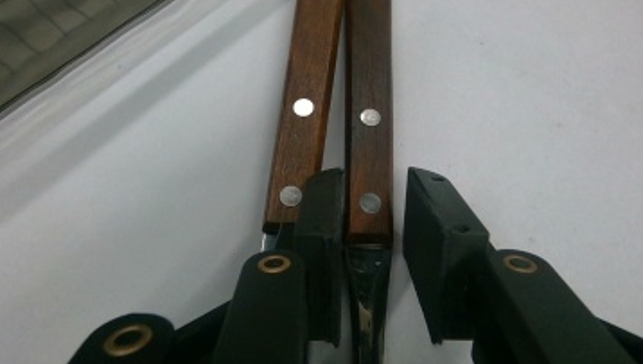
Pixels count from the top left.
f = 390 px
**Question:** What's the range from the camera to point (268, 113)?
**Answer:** 13 cm

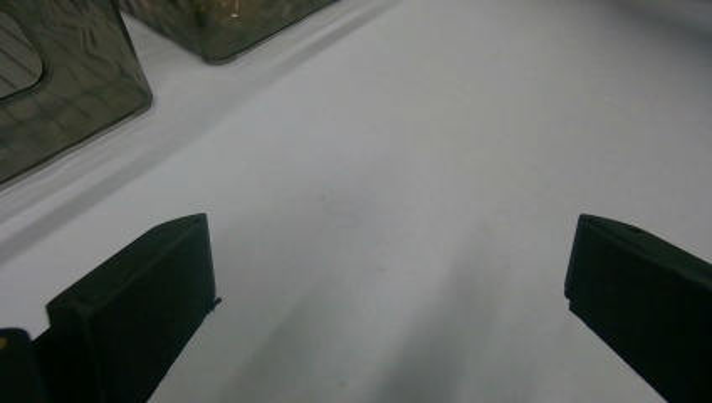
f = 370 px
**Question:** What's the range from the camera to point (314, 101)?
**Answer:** 19 cm

